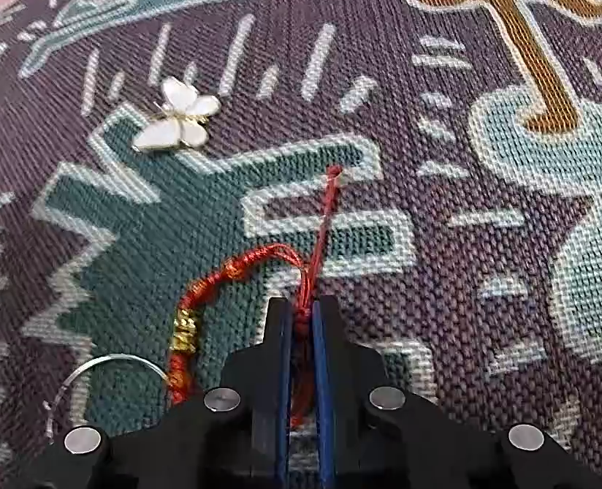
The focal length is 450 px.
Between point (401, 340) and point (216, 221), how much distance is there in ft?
0.25

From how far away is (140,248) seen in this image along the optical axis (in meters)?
0.16

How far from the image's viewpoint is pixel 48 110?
0.21 metres

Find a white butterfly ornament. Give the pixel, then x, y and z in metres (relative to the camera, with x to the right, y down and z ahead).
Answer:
(180,118), at (-0.051, -0.052, 0.180)

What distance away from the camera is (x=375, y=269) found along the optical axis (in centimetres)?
13.7

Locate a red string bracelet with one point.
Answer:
(189, 338)

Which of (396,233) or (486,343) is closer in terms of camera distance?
(486,343)

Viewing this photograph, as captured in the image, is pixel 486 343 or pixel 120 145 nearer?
pixel 486 343

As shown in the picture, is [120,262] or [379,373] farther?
[120,262]

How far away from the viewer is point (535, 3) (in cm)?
18.5

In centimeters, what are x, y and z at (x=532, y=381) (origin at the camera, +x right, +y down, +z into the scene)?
(6.5, 4.0, 11.1)

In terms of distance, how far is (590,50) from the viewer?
0.16 meters

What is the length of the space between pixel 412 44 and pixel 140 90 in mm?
132

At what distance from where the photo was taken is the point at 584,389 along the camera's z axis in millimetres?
105

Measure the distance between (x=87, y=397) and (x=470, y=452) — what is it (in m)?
0.12

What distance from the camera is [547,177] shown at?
139 mm

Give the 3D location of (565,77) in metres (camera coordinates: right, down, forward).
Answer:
(0.114, -0.068, 0.159)

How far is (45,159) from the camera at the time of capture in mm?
194

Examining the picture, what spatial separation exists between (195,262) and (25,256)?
0.08 metres
